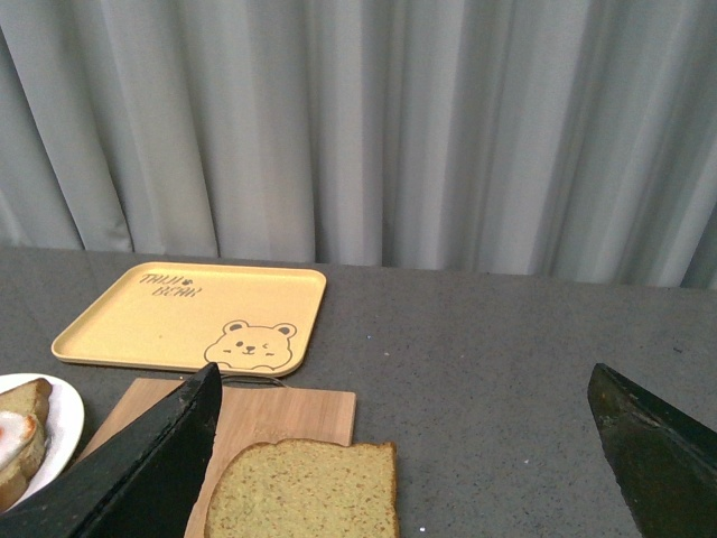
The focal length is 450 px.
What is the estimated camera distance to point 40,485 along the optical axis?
356 millimetres

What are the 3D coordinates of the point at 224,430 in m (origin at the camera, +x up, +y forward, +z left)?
(-0.148, 0.420, 0.127)

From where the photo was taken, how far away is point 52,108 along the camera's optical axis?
0.608 m

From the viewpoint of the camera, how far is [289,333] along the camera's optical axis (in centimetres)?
56.0

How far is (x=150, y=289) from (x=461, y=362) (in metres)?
0.450

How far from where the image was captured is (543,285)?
673mm

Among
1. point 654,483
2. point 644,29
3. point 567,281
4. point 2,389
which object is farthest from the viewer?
point 567,281

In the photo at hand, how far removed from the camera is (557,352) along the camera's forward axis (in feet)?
1.760

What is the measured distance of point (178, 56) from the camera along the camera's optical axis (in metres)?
0.578

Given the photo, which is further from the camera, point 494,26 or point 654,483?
point 494,26

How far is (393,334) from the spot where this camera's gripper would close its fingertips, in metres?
0.469

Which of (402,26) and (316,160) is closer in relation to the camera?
(402,26)

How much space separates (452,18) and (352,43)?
0.126 m

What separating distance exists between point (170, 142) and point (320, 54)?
0.791 ft

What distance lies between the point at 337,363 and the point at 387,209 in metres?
0.291

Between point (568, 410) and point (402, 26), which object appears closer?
point (568, 410)

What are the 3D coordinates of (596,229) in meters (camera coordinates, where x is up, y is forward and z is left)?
(0.069, 0.673, -0.360)

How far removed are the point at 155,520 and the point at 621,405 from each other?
0.089 meters

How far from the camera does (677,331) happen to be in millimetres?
574

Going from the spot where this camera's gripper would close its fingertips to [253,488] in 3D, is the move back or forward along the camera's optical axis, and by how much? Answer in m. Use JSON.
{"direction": "forward", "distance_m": 0.260}

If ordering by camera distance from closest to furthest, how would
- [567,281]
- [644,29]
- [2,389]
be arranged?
1. [2,389]
2. [644,29]
3. [567,281]

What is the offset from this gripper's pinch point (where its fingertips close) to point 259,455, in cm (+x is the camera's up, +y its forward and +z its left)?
(-13.3, 28.1, 9.4)

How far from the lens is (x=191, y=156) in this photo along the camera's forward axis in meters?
0.643

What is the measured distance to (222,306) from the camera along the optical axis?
24.15 inches

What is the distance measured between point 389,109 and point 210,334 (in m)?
0.391

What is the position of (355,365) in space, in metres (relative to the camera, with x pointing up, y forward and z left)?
(-0.105, 0.514, 0.004)

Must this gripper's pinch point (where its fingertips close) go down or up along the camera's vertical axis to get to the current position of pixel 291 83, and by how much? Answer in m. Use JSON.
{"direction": "up", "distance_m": 0.276}
